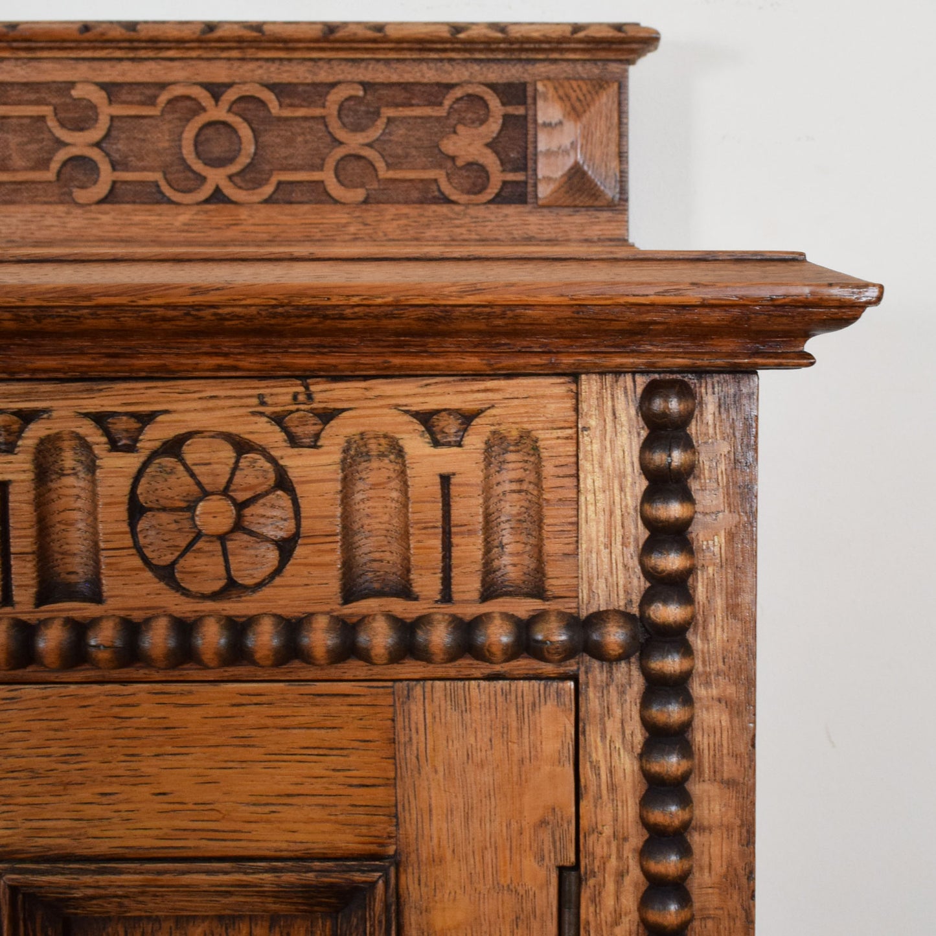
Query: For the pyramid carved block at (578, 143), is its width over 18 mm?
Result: yes
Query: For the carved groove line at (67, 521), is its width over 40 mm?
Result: no
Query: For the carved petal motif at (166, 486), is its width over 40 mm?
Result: no
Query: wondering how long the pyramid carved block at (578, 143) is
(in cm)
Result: Roughly 4.7 cm.
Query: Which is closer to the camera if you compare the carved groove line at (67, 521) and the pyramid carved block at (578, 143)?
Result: Should be the carved groove line.
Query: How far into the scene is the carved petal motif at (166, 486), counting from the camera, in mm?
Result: Roughly 403 mm from the viewpoint.
